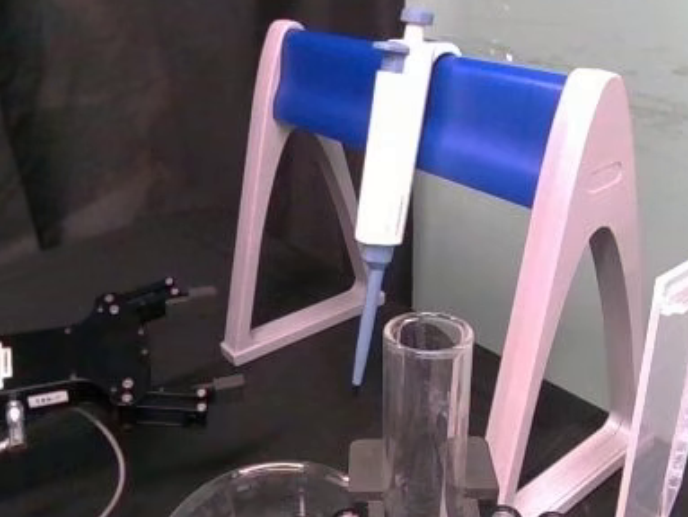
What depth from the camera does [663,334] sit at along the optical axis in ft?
1.105

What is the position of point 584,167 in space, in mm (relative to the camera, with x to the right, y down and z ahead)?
(116, -44, 335)

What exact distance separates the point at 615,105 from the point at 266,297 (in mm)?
447

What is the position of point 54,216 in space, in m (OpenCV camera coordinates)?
(-0.336, -0.050, 0.829)

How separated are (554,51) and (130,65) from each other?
0.487 meters

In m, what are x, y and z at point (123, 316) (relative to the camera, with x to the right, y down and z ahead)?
(-0.139, 0.037, 0.452)

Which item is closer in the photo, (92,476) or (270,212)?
(92,476)

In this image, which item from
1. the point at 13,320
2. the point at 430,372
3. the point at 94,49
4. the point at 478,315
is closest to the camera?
the point at 430,372

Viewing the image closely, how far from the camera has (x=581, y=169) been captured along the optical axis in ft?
1.094

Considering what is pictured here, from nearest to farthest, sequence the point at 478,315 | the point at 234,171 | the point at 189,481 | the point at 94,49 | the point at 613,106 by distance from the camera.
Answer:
the point at 613,106
the point at 189,481
the point at 94,49
the point at 234,171
the point at 478,315

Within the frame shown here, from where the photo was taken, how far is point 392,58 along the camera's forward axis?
39.0 centimetres

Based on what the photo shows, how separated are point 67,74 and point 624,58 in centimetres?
60.2

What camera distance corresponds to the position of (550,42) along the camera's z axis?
2.607 ft

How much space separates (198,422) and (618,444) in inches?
11.02

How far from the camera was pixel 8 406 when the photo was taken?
1.316 ft

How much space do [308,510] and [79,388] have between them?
167mm

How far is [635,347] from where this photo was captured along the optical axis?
434mm

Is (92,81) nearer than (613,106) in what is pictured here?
No

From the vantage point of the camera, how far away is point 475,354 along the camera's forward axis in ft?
1.989

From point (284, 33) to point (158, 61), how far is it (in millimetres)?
350

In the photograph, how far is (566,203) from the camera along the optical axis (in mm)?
338

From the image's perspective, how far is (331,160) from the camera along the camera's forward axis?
594mm

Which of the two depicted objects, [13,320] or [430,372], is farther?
[13,320]
